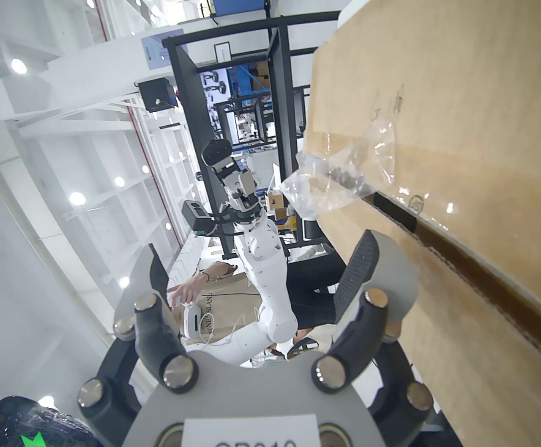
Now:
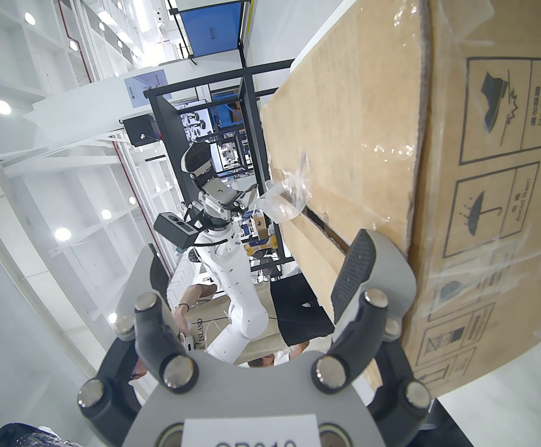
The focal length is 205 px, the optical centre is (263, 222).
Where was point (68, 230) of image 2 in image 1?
[82, 195]
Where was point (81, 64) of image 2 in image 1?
[97, 23]
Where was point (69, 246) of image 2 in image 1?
[83, 211]
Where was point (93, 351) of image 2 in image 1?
[105, 312]
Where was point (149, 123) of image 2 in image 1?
[165, 88]
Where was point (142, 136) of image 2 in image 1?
[157, 101]
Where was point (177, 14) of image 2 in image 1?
out of view
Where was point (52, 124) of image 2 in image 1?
[66, 85]
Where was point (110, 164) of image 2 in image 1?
[125, 130]
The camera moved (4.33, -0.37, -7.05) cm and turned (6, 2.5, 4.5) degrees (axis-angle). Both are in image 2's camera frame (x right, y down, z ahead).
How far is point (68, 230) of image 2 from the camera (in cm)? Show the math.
In image 1: (82, 195)
Lens distortion: too large to triangulate
Depth by eye ≈ 360.4 cm
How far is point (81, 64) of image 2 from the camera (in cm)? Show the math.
In image 1: (97, 23)
Lens distortion: too large to triangulate
Depth by eye ≈ 350.3 cm
